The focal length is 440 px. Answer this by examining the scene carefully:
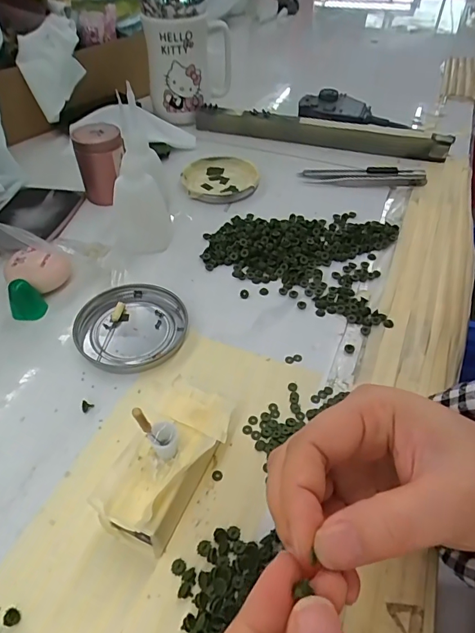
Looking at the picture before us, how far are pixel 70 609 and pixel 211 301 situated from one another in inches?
8.46

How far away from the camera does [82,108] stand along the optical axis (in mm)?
565

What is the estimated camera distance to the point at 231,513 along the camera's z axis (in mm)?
233

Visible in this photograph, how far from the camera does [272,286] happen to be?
0.35m

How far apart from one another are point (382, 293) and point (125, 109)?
0.34 metres

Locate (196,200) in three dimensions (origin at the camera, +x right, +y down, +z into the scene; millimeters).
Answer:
(-41, -116, 440)

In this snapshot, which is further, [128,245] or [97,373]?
[128,245]

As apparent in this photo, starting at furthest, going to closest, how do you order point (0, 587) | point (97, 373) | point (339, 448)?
point (97, 373), point (0, 587), point (339, 448)

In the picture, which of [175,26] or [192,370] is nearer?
[192,370]

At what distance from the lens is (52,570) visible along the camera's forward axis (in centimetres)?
21.5

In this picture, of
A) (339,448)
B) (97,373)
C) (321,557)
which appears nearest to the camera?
(321,557)

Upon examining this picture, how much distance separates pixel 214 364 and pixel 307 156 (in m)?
0.32

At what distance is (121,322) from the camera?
1.072 ft

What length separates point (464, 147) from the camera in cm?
51.7

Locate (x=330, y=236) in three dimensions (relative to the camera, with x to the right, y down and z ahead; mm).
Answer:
(84, -73, 399)

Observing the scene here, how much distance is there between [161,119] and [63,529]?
1.551ft

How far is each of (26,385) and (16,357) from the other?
2.8 centimetres

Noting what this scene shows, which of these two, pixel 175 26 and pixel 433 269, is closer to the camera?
pixel 433 269

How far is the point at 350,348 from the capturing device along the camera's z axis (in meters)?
0.31

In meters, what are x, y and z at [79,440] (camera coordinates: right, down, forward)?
(-0.095, 0.075, 0.264)

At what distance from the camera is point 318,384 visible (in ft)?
0.95

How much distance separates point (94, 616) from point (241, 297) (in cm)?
22.2

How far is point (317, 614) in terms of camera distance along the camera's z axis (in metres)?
0.14
